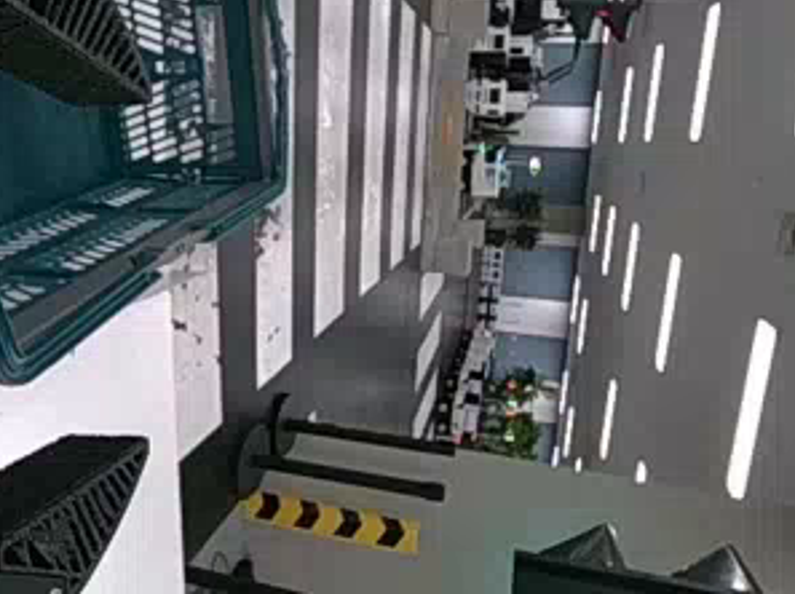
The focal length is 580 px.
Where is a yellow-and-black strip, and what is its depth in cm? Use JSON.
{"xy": [351, 525], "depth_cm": 249.5}
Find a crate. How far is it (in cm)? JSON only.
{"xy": [49, 196], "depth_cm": 43.5}
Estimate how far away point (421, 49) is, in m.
5.487
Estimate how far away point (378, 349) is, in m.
4.969
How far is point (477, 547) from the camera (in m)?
2.403
